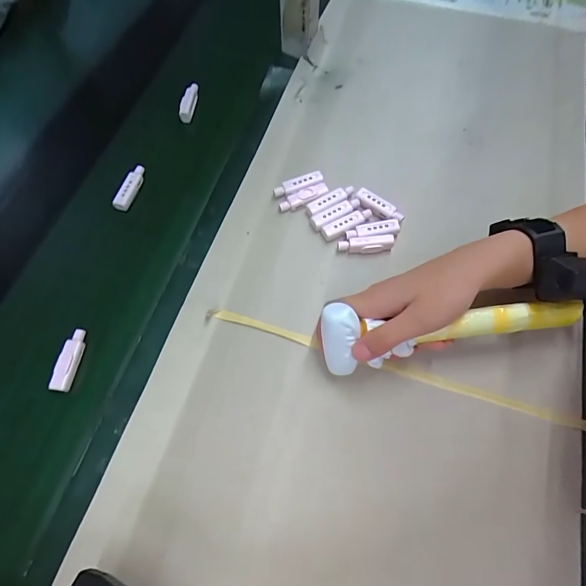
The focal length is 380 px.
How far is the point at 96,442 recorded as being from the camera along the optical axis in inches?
12.83

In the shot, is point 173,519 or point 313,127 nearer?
point 173,519

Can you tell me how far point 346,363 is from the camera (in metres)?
0.320

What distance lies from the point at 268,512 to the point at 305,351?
13.7 centimetres

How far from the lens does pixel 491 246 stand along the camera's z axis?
31.9 cm

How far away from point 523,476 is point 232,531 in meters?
0.243

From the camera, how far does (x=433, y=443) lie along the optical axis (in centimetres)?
33.6

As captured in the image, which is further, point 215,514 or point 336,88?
point 336,88

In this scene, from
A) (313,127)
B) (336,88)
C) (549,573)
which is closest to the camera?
(549,573)

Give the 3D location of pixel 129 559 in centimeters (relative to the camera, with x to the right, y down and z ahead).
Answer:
(-11.8, 19.2, 27.5)

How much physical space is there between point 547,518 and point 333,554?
17.2cm

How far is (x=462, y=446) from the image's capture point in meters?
0.332

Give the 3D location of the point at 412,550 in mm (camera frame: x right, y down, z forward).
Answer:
(96, 205, 304)

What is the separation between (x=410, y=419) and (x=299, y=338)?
0.404ft

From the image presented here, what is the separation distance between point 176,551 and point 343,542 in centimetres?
13.0

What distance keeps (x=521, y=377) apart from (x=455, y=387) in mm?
60

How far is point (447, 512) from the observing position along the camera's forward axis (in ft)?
1.035

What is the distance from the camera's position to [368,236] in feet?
1.279

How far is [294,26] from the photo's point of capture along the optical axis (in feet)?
1.550

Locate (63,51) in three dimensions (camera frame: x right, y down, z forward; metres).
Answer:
(-0.377, -0.397, 0.628)

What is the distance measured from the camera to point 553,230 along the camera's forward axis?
0.323 m

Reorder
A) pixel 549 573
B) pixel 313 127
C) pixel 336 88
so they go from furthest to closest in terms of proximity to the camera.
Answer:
pixel 313 127, pixel 336 88, pixel 549 573

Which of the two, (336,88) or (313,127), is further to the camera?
(313,127)
